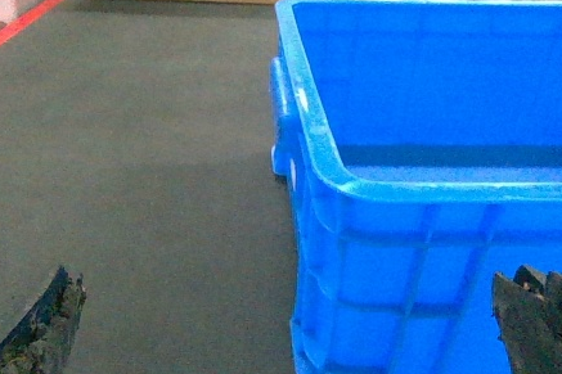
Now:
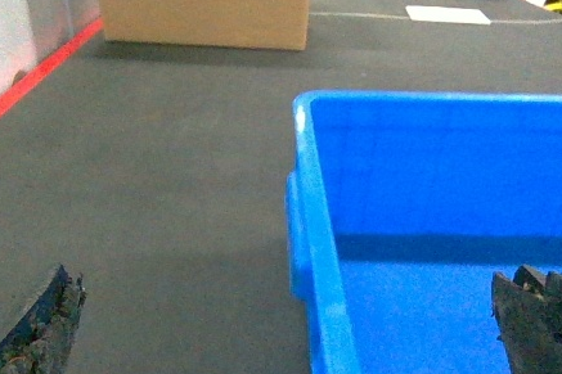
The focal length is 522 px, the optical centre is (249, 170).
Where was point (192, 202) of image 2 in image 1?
[177, 125]
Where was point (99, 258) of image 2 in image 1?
[87, 170]
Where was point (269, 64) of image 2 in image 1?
[249, 16]
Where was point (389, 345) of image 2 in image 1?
hidden
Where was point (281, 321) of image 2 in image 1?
[265, 215]
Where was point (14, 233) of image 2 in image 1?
[2, 151]
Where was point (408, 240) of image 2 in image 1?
[386, 149]
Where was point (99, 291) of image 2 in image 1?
[89, 194]
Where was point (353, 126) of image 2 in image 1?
[332, 31]
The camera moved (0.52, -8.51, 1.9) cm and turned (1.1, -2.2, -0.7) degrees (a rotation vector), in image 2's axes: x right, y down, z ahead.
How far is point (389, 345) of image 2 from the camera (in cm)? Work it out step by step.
In image 1: hidden, so can't triangulate
Depth by eye ≈ 44.1 cm
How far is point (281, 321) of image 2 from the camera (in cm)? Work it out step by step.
In image 1: (265, 215)
Lens distortion: small
With the camera's turn undone = (265, 215) rotated by (-1.1, 2.2, 0.7) degrees = (285, 226)
Parallax in y = 226 - 321 = -95 px
Pixels from centre = 226 - 170 = 56 px
Depth = (focal length · move down - pixels from centre · move ahead) / parallax = (522 · (-8.51) - 56 · 1.9) / (-95) = (-4442.22 - 106.4) / (-95) = -4548.62 / (-95) = 47.9 cm
